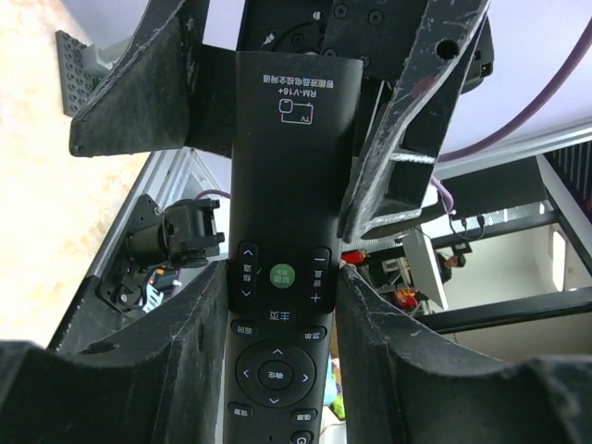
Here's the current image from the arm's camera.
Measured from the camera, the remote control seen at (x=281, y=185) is 13.0 centimetres away.
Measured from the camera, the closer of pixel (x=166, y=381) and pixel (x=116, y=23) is pixel (x=166, y=381).
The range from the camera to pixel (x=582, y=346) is 411.6 centimetres.
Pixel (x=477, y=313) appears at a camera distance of 437.1 centimetres.
